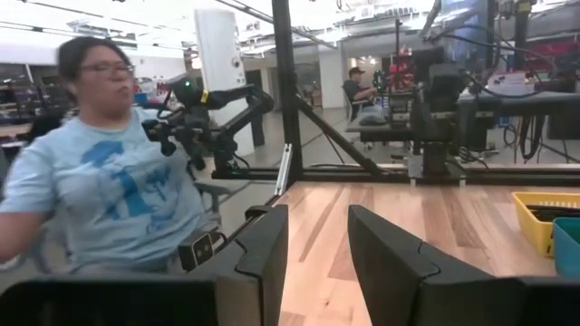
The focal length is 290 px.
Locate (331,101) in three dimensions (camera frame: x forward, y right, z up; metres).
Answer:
(3.703, 0.501, 0.797)

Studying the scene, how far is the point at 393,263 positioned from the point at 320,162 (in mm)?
828

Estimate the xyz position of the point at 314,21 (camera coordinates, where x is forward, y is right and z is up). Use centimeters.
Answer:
(363.4, 29.3, 178.3)

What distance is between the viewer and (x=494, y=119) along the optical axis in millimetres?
528

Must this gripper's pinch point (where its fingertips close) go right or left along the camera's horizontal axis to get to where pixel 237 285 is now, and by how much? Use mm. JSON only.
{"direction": "left", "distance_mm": 18}

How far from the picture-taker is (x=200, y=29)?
3.699 metres

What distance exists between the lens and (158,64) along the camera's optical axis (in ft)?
13.310

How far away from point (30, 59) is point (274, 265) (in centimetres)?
504.6

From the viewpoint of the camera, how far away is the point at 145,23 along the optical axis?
394.7 cm

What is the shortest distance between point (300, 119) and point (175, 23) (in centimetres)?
401.5

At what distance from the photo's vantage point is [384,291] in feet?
0.247

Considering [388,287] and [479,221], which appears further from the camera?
[479,221]

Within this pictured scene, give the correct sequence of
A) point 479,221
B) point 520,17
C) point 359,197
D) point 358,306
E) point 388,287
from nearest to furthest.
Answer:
point 388,287
point 358,306
point 479,221
point 359,197
point 520,17

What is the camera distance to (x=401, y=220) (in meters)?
0.550

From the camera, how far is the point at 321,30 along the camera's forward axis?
3651mm

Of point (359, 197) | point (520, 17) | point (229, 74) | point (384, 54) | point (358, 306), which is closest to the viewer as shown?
point (358, 306)

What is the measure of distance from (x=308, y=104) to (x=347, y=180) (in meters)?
0.228

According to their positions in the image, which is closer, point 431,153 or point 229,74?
point 431,153

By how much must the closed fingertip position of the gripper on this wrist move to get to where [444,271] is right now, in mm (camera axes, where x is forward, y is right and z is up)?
(-49, 21, -3)

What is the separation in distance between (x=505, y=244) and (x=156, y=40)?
14.950 feet

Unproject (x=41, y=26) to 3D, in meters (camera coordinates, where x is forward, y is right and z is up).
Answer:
(3.645, -3.117, 1.731)

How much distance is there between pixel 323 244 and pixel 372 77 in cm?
323.9

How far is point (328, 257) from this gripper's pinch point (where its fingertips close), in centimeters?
37.1

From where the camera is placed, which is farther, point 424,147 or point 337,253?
point 424,147

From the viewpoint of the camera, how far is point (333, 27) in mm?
3657

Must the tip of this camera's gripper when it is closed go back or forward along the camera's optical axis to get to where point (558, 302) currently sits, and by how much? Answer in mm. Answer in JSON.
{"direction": "back", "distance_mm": 73}

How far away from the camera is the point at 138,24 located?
392.1cm
